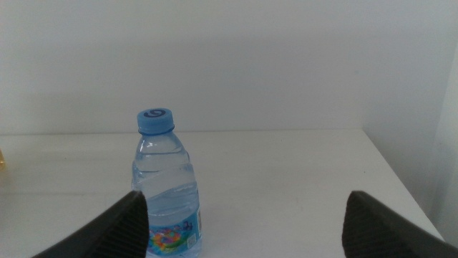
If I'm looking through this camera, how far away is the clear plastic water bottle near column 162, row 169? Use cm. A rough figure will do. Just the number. 30
